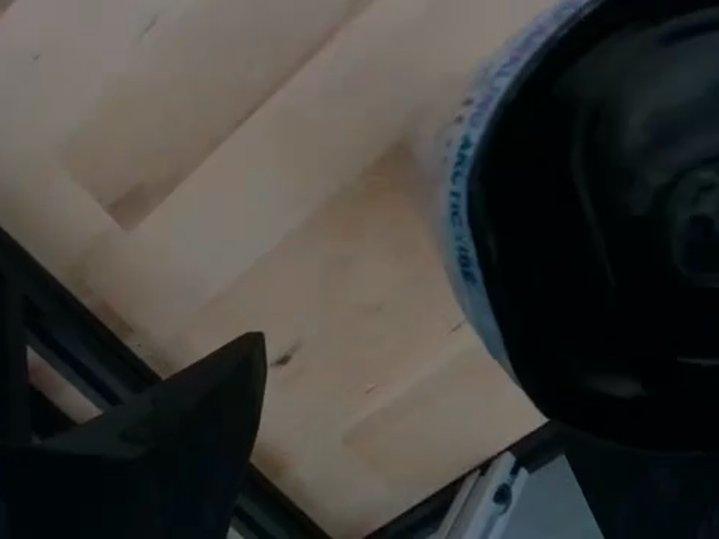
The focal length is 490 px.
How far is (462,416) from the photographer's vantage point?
0.815 ft

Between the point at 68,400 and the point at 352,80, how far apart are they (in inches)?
8.38

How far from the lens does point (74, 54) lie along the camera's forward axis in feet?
0.656

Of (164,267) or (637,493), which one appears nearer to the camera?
(637,493)

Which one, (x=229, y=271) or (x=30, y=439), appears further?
(x=229, y=271)

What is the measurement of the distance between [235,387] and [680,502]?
6.9cm

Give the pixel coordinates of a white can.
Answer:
(590, 225)

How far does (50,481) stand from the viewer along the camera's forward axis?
0.127 feet

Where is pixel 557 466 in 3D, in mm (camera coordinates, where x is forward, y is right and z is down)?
(256, 107, 106)

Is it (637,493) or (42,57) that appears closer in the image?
(637,493)

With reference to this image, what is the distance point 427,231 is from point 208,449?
162mm

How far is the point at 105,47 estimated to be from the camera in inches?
7.82

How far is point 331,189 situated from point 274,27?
0.068 m

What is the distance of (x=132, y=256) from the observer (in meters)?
0.226

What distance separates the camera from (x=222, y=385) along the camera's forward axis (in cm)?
7.5

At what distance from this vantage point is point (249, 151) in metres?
0.210

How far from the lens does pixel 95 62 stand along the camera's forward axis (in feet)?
0.658

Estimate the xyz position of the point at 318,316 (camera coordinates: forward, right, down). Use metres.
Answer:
(0.233, -0.020, 0.023)
